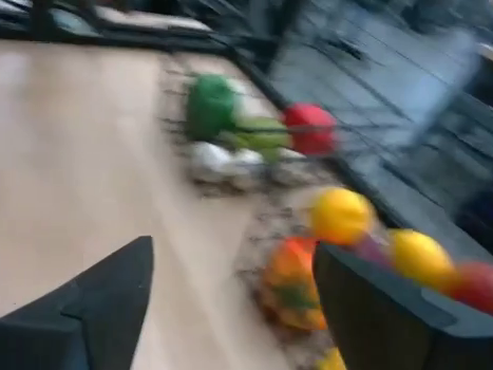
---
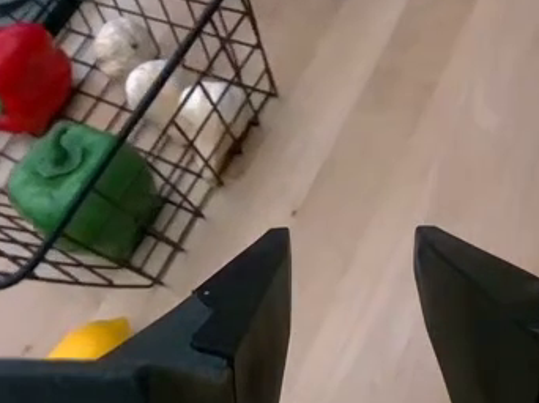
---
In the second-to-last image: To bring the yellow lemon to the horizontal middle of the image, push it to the left.
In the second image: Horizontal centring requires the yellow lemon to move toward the right.
